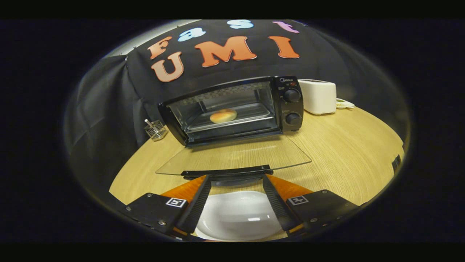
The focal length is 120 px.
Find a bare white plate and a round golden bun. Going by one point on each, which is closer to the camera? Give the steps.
Bare white plate: pixel (238, 216), depth ≈ 14.8 cm
Round golden bun: pixel (223, 115), depth ≈ 31.8 cm
Compare the depths: 14.8 < 31.8
Closer: bare white plate
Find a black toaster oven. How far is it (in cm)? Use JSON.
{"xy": [288, 105], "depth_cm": 24.3}
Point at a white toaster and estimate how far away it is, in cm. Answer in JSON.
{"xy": [319, 96], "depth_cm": 29.8}
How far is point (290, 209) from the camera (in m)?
0.06
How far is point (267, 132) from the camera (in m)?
0.30
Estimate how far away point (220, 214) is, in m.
0.16
